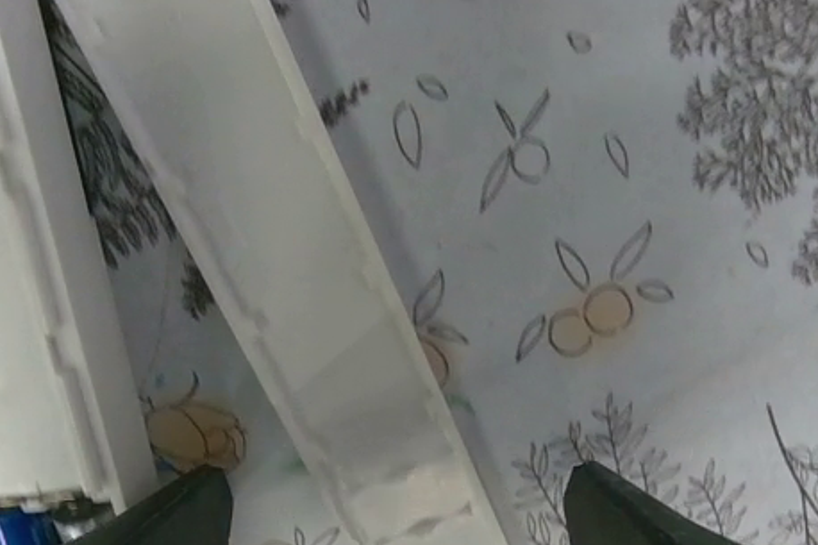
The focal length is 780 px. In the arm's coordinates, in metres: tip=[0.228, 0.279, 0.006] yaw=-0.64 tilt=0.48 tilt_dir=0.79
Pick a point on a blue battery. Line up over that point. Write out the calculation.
Blue battery: at (16, 531)
Where the gripper would land: (395, 471)
Gap right in the image ≈ -0.064 m
Gap up in the image ≈ 0.004 m
Image right, in the arm's axes = (cos(yaw), sin(yaw)) = (cos(-0.64), sin(-0.64)) = (0.802, -0.597)
Image up, in the arm's axes = (-sin(yaw), cos(yaw)) = (0.597, 0.802)
Move = gap right × image right + gap up × image up = -0.064 × (0.802, -0.597) + 0.004 × (0.597, 0.802) = (-0.049, 0.041) m
Goal = tip + move = (0.228, 0.279) + (-0.049, 0.041) = (0.179, 0.320) m
Length of the move = √((-0.049)² + 0.041²) = 0.064 m
Already lined up (within 0.02 m)? 0.064 ≥ 0.02, so no
